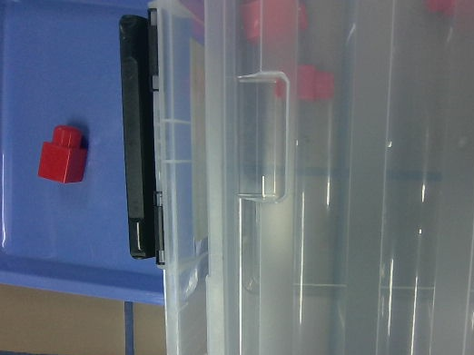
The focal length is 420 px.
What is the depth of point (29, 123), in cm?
46.3
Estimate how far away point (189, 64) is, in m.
0.303
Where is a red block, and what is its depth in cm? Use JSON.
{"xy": [64, 158], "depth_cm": 43.6}
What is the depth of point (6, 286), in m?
0.497
